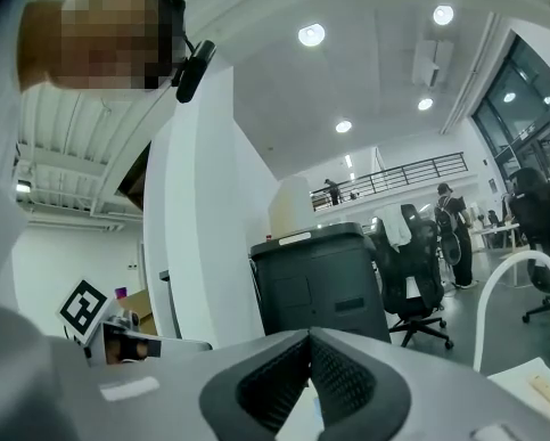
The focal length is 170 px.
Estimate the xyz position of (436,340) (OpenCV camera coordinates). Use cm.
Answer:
(126.8, 94.6, 78.9)

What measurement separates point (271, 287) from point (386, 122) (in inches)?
247.33

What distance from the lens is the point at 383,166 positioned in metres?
5.123

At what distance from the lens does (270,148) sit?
5876mm

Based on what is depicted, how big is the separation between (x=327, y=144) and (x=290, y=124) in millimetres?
1517

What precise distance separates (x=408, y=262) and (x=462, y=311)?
1172mm

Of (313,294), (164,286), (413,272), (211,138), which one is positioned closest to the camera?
(313,294)

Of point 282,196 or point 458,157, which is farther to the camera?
point 458,157

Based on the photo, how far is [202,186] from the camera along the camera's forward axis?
0.611m

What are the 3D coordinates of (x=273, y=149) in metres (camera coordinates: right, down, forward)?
(-0.086, -2.459, 5.916)

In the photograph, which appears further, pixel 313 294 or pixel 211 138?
pixel 211 138

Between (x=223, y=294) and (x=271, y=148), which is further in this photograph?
(x=271, y=148)

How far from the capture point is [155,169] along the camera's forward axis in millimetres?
1460

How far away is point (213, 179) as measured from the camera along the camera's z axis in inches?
26.57

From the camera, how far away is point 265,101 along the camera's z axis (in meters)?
4.200

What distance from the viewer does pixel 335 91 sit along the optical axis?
3.820 meters

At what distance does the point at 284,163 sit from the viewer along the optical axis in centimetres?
652.9

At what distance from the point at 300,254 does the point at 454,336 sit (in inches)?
59.78

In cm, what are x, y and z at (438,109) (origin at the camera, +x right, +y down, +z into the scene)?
(490.8, -379.9, 352.2)

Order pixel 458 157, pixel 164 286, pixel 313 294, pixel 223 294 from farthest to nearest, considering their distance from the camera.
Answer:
pixel 458 157, pixel 164 286, pixel 313 294, pixel 223 294

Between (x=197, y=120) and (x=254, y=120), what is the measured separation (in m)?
4.768

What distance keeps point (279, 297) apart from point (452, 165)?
6892mm

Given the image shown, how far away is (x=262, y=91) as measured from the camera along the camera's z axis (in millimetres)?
3924
